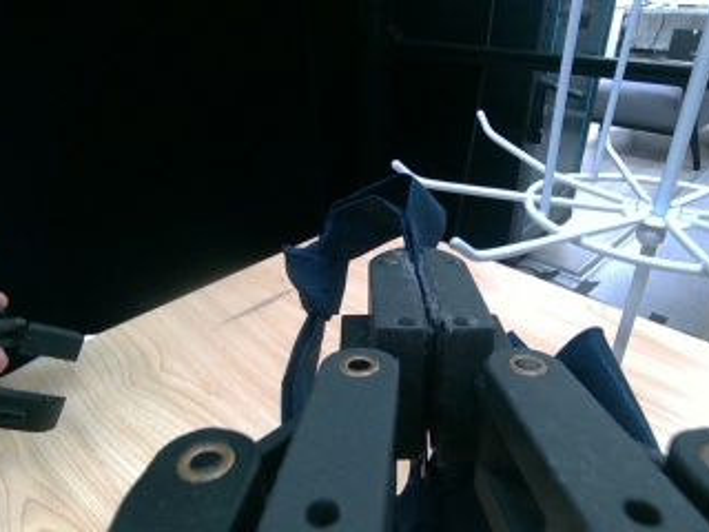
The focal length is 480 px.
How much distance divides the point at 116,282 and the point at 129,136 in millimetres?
315

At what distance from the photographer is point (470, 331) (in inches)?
3.03

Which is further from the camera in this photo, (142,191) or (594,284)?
(594,284)

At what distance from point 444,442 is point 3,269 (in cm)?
104.2

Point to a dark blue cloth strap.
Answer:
(351, 238)

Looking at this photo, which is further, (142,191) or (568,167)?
(568,167)

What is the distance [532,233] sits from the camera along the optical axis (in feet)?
5.81

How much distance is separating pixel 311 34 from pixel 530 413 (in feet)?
4.44

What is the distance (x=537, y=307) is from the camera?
1.561ft

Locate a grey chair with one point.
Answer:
[672,100]

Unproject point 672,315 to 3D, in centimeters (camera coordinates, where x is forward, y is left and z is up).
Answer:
(149.5, -102.2, -16.0)

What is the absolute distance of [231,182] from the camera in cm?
121.7

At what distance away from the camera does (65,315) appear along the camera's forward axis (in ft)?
3.33

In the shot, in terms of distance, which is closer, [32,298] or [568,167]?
[32,298]

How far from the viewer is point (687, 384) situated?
37.6 centimetres

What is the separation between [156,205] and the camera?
42.58 inches

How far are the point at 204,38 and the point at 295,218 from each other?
536 millimetres

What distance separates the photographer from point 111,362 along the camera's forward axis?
42.8cm

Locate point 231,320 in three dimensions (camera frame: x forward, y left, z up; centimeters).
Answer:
(47.4, 11.9, -5.3)
